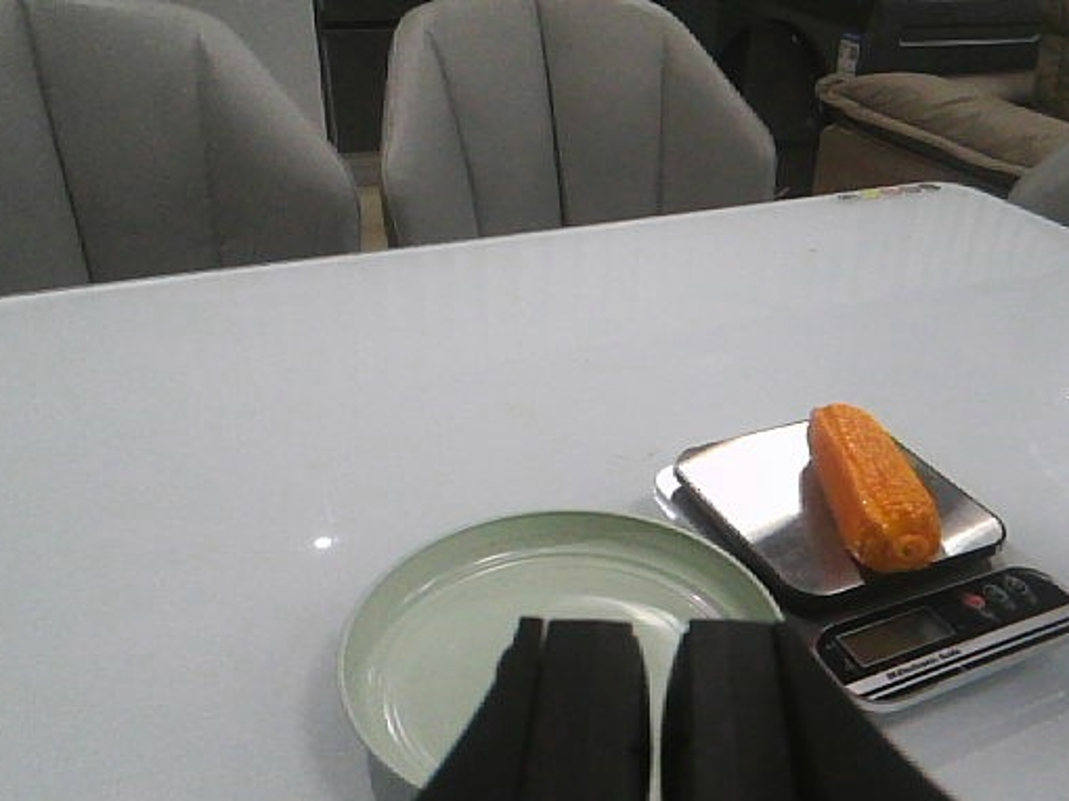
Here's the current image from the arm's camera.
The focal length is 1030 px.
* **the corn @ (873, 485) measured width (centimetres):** 5
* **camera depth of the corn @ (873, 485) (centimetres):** 49
